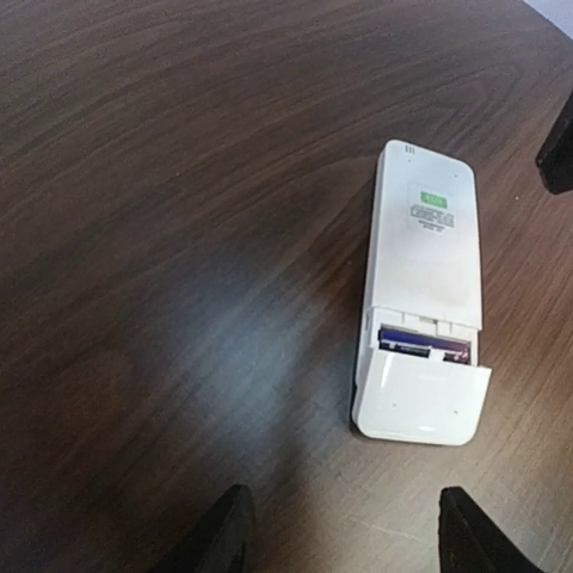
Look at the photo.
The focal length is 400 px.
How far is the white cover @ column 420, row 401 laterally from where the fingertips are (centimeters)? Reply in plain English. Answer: Centering the tool tip on the white cover calls for a sideways translation of 3.0 centimeters right.
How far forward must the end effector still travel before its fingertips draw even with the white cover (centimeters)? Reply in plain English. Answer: For the fingertips to be even with the white cover, the arm must advance 6.1 centimeters.
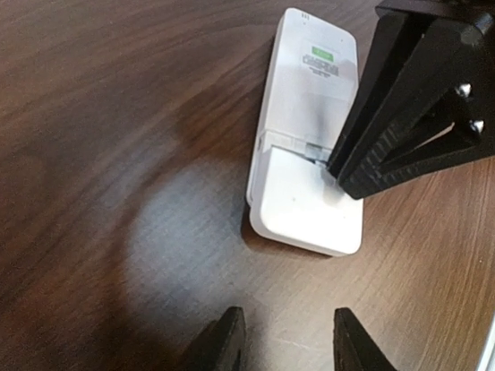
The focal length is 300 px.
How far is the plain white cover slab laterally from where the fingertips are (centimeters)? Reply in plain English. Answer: Centering the tool tip on the plain white cover slab calls for a sideways translation of 0.7 centimeters right.
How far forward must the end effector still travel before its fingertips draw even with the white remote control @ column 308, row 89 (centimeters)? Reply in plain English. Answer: For the fingertips to be even with the white remote control, the arm must advance 9.9 centimeters.
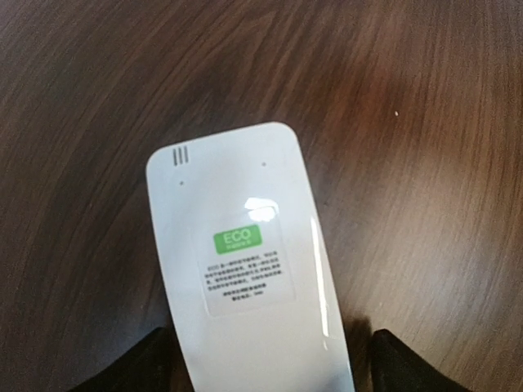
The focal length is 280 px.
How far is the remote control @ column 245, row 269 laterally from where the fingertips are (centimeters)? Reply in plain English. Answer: Centering the tool tip on the remote control @ column 245, row 269 calls for a sideways translation of 0.8 centimeters left.
